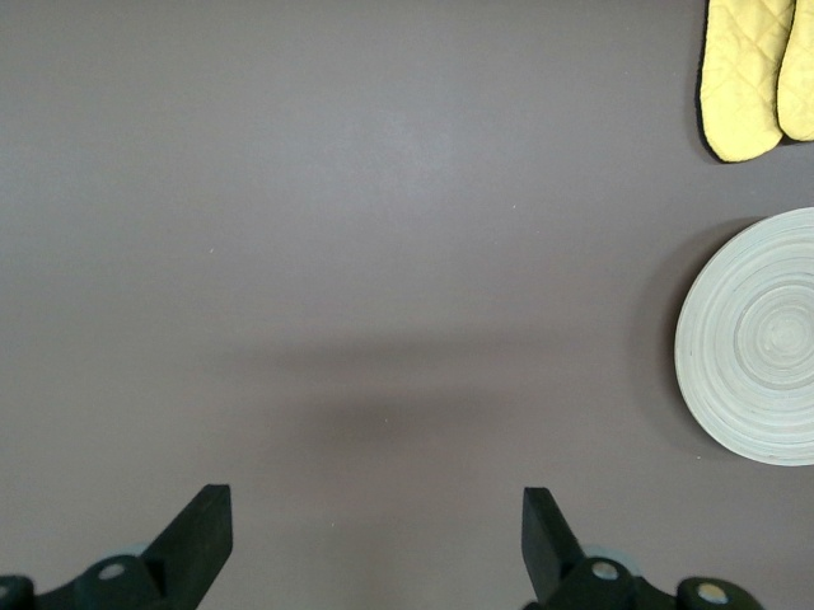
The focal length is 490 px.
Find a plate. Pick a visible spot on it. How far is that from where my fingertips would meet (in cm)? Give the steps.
Where the fingertips would meet: pixel (380, 496), depth ~ 16.4 cm
Plate: pixel (744, 333), depth ~ 56.7 cm
Ahead = object depth - fingertip depth = 56.7 - 16.4 = 40.3 cm
Right of the fingertips ~ 39.7 cm
Down from the fingertips ~ -3.5 cm
Straight-line distance = sqrt(ahead**2 + right**2 + down**2) = sqrt(40.3**2 + 39.7**2 + (-3.5)**2) = 56.7 cm
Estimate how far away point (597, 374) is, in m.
0.59
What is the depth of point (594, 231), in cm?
55.9
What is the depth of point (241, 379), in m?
0.58
